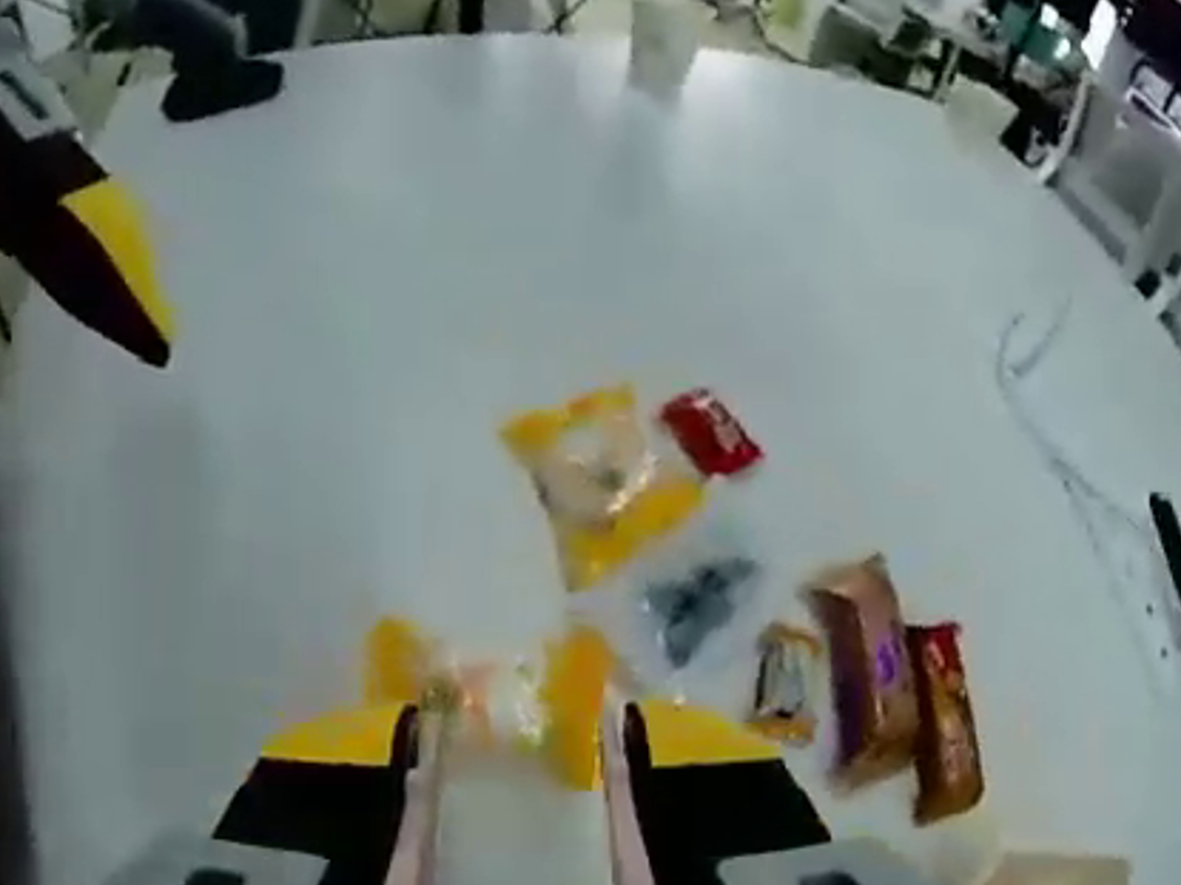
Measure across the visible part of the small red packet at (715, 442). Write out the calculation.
True size ≈ 4.0 cm
Edge pixels: (679, 396), (739, 473)
Size in pixels = √((739 - 679)² + (473 - 396)²) = 98 px
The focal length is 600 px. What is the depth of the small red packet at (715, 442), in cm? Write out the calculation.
Distance = focal length · true size / size in pixels = 600 · 4.0 / 98 = 24.5 cm
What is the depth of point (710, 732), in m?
0.090
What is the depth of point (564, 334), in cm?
26.8
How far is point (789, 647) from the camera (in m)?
0.188
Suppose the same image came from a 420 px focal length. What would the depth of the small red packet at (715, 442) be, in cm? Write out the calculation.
Distance = focal length · true size / size in pixels = 420 · 4.0 / 98 = 17.1 cm
